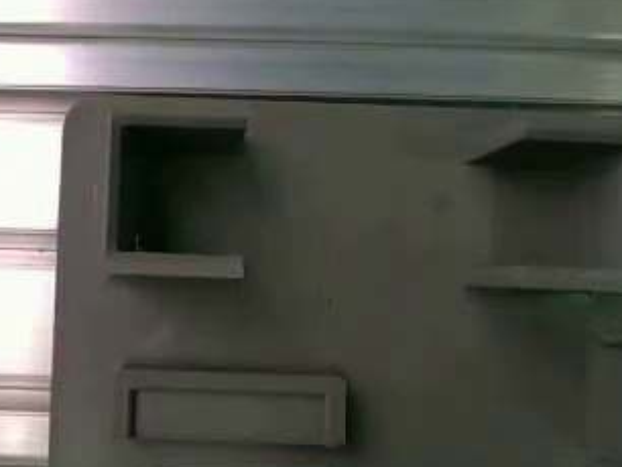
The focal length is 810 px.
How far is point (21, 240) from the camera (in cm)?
22.3
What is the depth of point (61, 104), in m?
0.23
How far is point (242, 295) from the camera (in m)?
0.21
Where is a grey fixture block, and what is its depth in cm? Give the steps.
Pixel: (165, 405)
Edge pixels: (117, 403), (345, 411)
Size in pixels = sqrt((345 - 117)^2 + (411 - 403)^2) = 228 px
Physical size ≈ 5.7 cm
Depth = focal length * physical size / size in pixels = 810 * 5.7 / 228 = 20.2 cm
